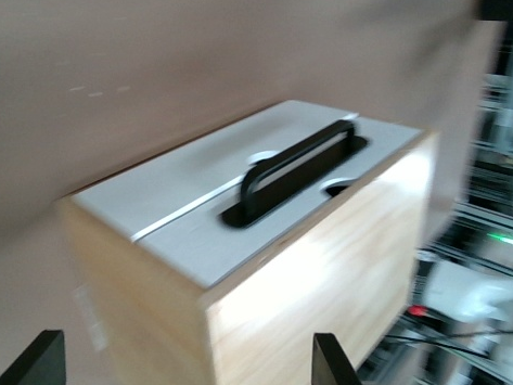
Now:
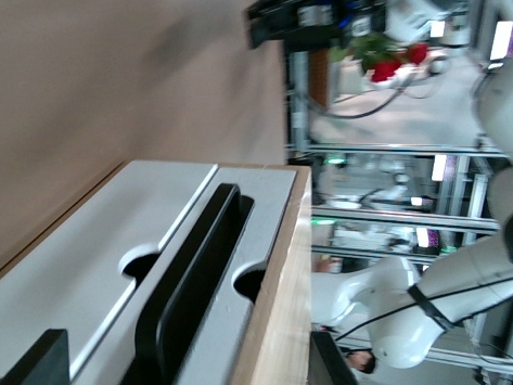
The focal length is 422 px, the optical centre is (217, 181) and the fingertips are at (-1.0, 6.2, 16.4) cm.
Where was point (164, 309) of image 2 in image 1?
[257, 176]
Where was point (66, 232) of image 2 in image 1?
[225, 132]
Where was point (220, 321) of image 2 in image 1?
[301, 203]
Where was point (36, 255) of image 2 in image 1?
[201, 140]
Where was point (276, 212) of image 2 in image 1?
[382, 153]
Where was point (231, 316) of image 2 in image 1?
[310, 202]
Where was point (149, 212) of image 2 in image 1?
[285, 133]
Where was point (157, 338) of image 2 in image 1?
[248, 191]
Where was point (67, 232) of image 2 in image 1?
[225, 133]
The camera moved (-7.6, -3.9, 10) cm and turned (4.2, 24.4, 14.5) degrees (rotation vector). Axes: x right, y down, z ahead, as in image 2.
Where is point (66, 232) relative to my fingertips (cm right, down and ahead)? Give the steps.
Same point in image 1: (225, 132)
Lens distortion: small
Corrected for the turn = (225, 132) rotated by (-4.2, -24.4, -14.5) degrees = (27, 184)
Parallax in y = 184 − 232 = -48 px
Pixels from centre = 184 − 181 = 3 px
Depth = (focal length × move down − pixels from centre × move ahead) / parallax = (422 × (-3.9) − 3 × 10) / (-48) = (-1645.8 − 30) / (-48) = -1675.8 / (-48) = 34.9 cm
Right of the camera = (x − centre x) × depth / focal length = (66 − 217) × 34.9 / 422 = -12.5 cm
Down from the camera = (y − centre y) × depth / focal length = (232 − 181) × 34.9 / 422 = 4.2 cm
Offset = (right, down, depth) − fingertips = (-12.5, 4.2, 34.9) − (-1.0, 6.2, 16.4) = (-11.5, -2.0, 18.5) cm
Would closing now pinch that exact spot? no
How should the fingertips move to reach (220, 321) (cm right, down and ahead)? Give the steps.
Same point in image 1: (301, 203)
Lens distortion: small
Corrected for the turn = (301, 203) rotated by (-4.2, -24.4, -14.5) degrees = (127, 236)
Parallax in x = 127 − 220 = -93 px
Pixels from centre = 127 − 217 = -90 px
Depth = (focal length × move right − pixels from centre × move ahead) / parallax = (422 × (-7.6) − (-90) × 10) / (-93) = (-3207.2 − (-900)) / (-93) = -2307.2 / (-93) = 24.8 cm
Right of the camera = (x − centre x) × depth / focal length = (220 − 217) × 24.8 / 422 = 0.2 cm
Down from the camera = (y − centre y) × depth / focal length = (321 − 181) × 24.8 / 422 = 8.2 cm
Offset = (right, down, depth) − fingertips = (0.2, 8.2, 24.8) − (-1.0, 6.2, 16.4) = (1.2, 2.0, 8.4) cm
Would closing now pinch that exact spot? no
